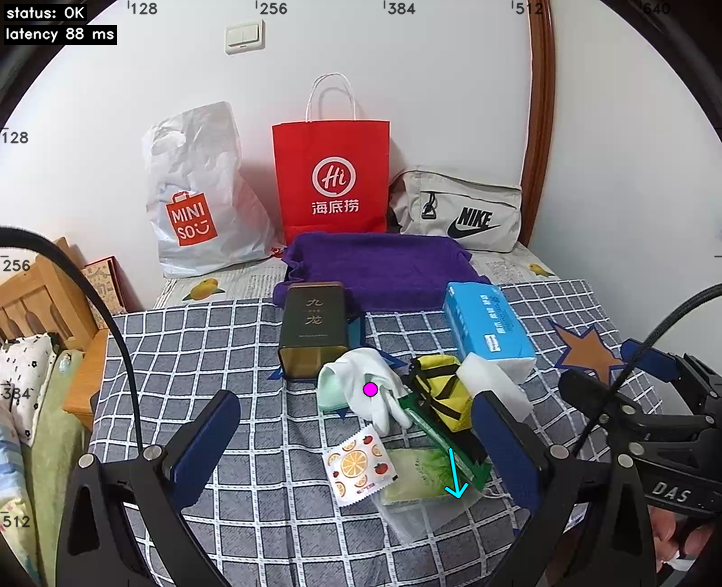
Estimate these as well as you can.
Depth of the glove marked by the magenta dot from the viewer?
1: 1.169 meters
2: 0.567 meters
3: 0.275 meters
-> 3: 0.275 meters
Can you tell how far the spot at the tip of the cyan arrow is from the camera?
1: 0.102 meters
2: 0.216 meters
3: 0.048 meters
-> 2: 0.216 meters
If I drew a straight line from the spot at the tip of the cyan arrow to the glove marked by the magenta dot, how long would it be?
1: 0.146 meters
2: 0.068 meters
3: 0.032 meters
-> 1: 0.146 meters
